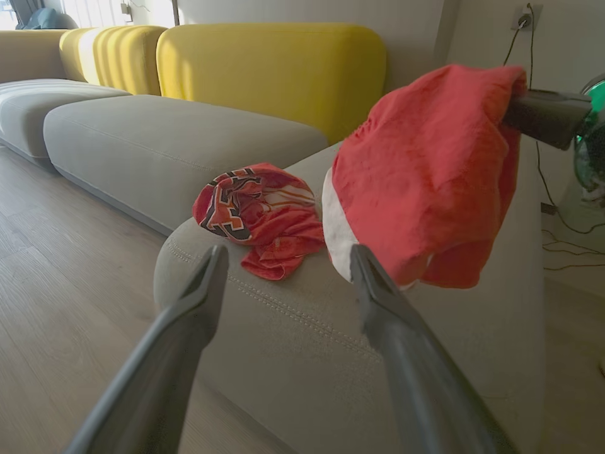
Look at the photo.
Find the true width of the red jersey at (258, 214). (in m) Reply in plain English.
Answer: The span of the red jersey at (258, 214) from edge to edge is 0.165 metres.
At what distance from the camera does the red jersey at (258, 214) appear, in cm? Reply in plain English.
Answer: The distance from the camera to the red jersey at (258, 214) is 44.0 centimetres.
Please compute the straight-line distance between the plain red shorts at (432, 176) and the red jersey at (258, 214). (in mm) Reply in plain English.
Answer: The red jersey at (258, 214) lies at a distance from the plain red shorts at (432, 176) of about 300 millimetres.
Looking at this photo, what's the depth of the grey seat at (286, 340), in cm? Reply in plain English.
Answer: Relative to the camera, the grey seat at (286, 340) sits at a depth of 37.9 centimetres.
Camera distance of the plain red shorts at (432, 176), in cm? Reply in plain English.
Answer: The distance from the camera to the plain red shorts at (432, 176) is 16.9 centimetres.
